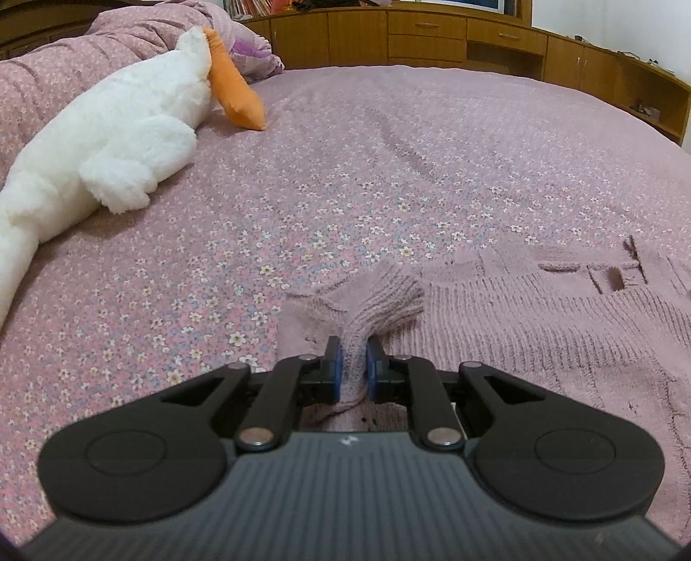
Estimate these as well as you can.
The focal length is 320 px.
Ranking point (x=354, y=378) and point (x=296, y=66) by distance from the camera, which comes out farther? Answer in a sentence.
=> As for point (x=354, y=378) and point (x=296, y=66), the farther away is point (x=296, y=66).
How much extra distance from the camera does point (x=390, y=34) have compared with point (x=482, y=303)? Roughly is fine. Answer in a sentence.
=> Subtracting the depth of point (x=482, y=303) from that of point (x=390, y=34) gives 162 cm.
depth of point (x=124, y=304)
Roughly is fine. Answer in a sentence.
=> The estimated depth of point (x=124, y=304) from the camera is 23 cm.
